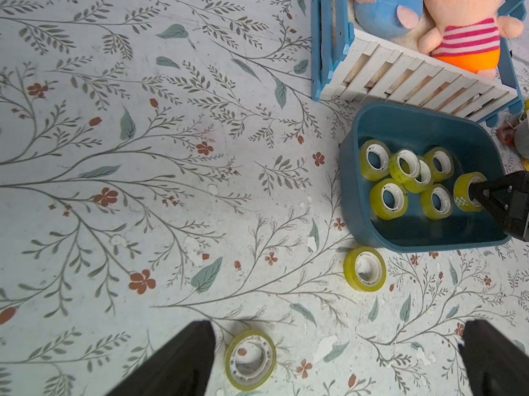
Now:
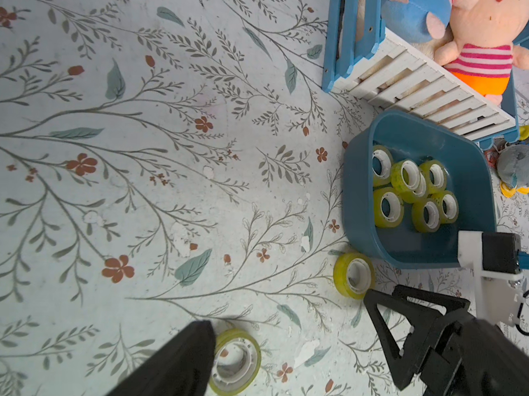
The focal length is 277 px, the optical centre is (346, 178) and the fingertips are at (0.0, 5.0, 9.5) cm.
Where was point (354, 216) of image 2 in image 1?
[352, 211]
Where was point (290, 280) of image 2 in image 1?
[300, 279]
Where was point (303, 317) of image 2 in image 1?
[318, 314]
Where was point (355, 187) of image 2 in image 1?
[349, 183]
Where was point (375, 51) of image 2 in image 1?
[347, 52]
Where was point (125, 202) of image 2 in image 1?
[143, 224]
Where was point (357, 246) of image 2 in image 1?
[362, 240]
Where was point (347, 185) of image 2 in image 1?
[344, 183]
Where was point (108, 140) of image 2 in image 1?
[125, 174]
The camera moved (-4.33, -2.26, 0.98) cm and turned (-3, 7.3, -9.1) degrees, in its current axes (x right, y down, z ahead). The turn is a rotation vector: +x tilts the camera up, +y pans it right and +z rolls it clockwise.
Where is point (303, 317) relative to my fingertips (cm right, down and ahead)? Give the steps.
In image 1: (318, 314)
Lens distortion: small
Corrected for the turn = (318, 314) rotated by (3, -7.3, 9.1) degrees = (263, 291)
Shift in x = 263 - 303 = -40 px
Pixels from centre = 263 - 346 = -83 px
Depth = (focal length * move right - pixels from centre * move ahead) / shift = (277 * (-4.33) - (-83) * 0.98) / (-40) = (-1199.41 - (-81.34)) / (-40) = -1118.07 / (-40) = 28.0 cm
Right of the camera ~ -4.3 cm
Down from the camera ~ 13.1 cm
From the fingertips = (right, down, depth) - fingertips = (-4.3, 13.1, 28.0) - (0.0, 5.0, 9.5) = (-4.3, 8.1, 18.5) cm
Between the fingers? no
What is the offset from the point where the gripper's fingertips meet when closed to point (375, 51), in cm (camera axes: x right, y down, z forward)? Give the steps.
In image 1: (347, 52)
Lens distortion: small
Corrected for the turn = (347, 52) rotated by (3, -7.3, 9.1) degrees = (333, 33)
Shift in x = 333 - 375 = -42 px
Pixels from centre = 333 - 346 = -13 px
Depth = (focal length * move right - pixels from centre * move ahead) / shift = (277 * (-4.33) - (-13) * 0.98) / (-42) = (-1199.41 - (-12.74)) / (-42) = -1186.67 / (-42) = 28.3 cm
Right of the camera ~ 3.0 cm
Down from the camera ~ -12.2 cm
From the fingertips = (right, down, depth) - fingertips = (3.0, -12.2, 28.3) - (0.0, 5.0, 9.5) = (3.0, -17.2, 18.8) cm
Between the fingers? no
